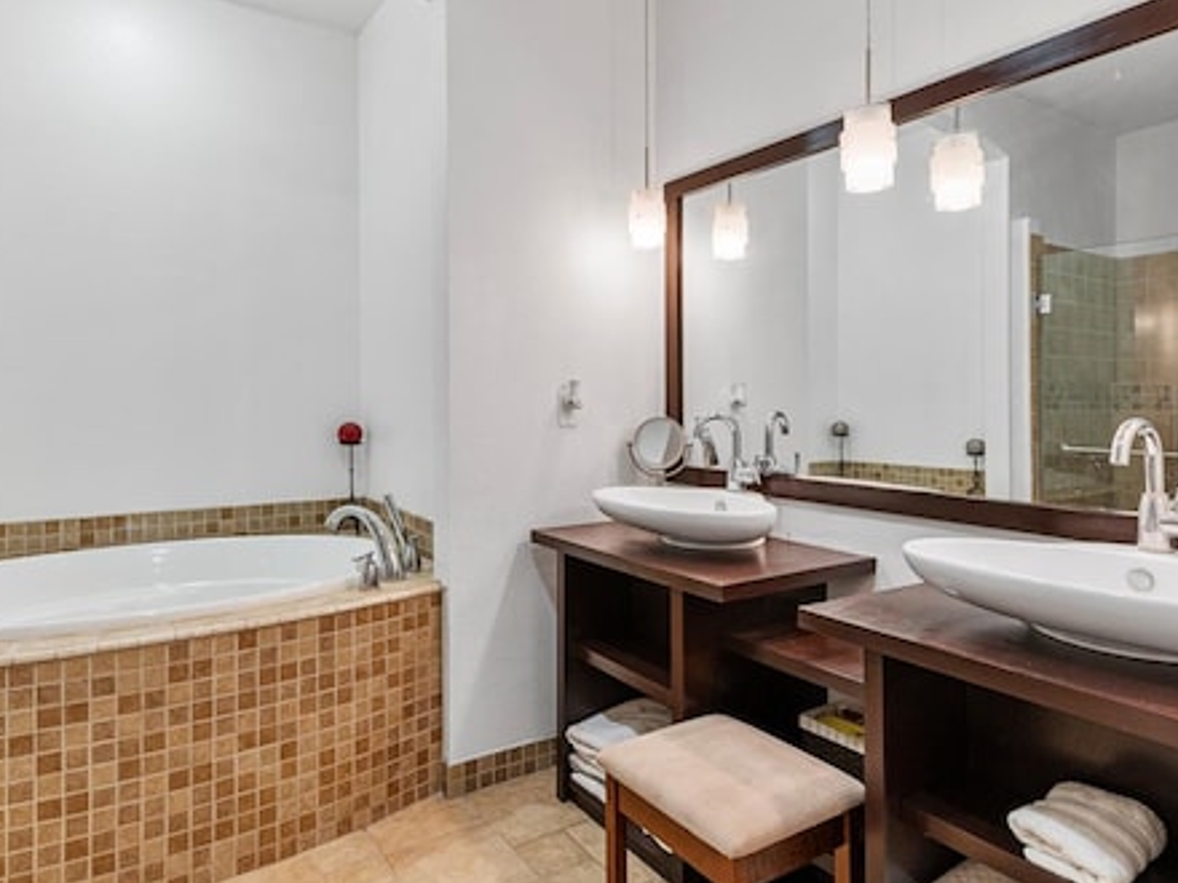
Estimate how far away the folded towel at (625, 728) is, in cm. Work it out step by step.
Edges: (570, 745), (665, 706)
Actual size: about 31.6 cm
Size in the image = sqrt((665 - 570)^2 + (745 - 706)^2) = 103 px
Focal length: about 750 px
Distance = focal length * actual size / size in the image = 750 * 31.6 / 103 = 230.1 cm
